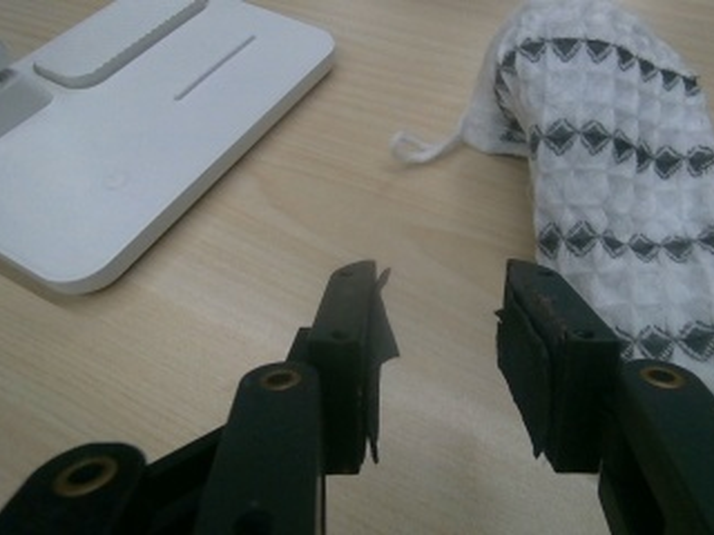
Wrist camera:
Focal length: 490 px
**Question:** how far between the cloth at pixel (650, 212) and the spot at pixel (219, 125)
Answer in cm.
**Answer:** 16.5 centimeters or so.

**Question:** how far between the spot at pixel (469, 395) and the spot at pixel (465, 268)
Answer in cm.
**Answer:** 4.7 centimeters or so.

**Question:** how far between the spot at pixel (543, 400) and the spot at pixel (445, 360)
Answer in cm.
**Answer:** 8.0 centimeters or so.

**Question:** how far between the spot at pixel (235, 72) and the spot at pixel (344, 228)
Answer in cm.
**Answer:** 9.6 centimeters or so.

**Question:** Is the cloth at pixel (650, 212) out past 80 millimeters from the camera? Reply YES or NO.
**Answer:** YES

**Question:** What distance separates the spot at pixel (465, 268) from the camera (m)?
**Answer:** It's roughly 0.172 meters from the lens.

